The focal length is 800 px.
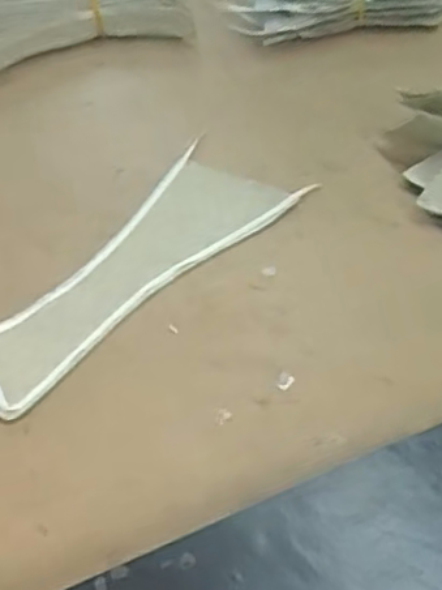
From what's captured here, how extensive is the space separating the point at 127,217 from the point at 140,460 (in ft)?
0.408

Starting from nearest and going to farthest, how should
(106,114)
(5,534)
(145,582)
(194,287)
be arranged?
1. (145,582)
2. (5,534)
3. (194,287)
4. (106,114)

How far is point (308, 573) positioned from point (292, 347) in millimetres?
99

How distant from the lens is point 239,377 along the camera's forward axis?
12.75 inches

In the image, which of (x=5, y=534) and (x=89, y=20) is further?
(x=89, y=20)

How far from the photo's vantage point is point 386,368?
12.97 inches

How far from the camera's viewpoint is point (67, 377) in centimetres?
33.0

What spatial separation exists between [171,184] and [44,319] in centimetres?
9.1

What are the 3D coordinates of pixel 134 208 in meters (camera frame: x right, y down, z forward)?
(-0.041, -0.042, 0.381)

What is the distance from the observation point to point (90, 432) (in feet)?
1.027

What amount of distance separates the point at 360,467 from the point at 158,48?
0.273 m

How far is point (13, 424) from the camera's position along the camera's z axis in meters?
0.317

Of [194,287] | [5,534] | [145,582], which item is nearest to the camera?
[145,582]

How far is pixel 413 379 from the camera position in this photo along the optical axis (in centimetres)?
32.7

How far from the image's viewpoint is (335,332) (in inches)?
13.29

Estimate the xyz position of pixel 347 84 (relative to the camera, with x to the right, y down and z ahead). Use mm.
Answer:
(68, -113, 420)

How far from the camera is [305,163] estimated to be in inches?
15.29

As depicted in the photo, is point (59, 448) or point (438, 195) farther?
point (438, 195)

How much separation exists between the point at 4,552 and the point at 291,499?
0.103 metres

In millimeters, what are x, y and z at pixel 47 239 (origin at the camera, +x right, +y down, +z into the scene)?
(-81, -26, 371)

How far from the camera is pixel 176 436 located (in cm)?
31.0

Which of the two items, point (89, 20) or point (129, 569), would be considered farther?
point (89, 20)

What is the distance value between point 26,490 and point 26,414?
3.2cm
